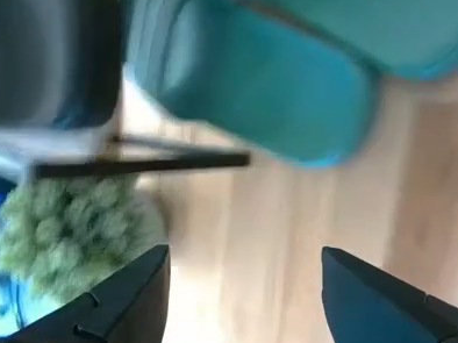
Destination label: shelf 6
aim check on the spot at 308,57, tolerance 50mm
No.
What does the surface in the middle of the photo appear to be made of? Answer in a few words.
Light brown wood
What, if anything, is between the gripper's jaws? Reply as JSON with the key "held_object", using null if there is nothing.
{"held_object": null}
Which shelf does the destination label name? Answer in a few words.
Shelf 6
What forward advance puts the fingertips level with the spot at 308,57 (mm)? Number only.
181
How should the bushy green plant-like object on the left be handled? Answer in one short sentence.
Lift it gently from its base so the foliage isn't crushed.
